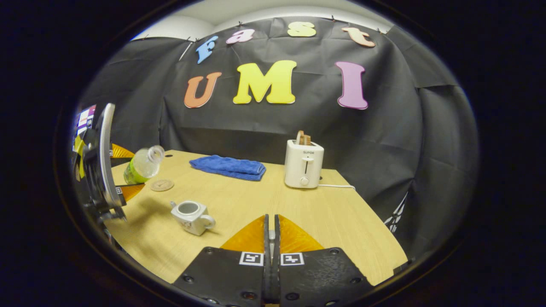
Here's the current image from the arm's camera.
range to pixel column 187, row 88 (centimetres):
73.6
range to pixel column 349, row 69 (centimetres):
45.4
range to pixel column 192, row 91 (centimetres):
73.7
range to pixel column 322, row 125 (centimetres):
60.6
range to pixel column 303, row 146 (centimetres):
44.9
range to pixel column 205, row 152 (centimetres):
81.0
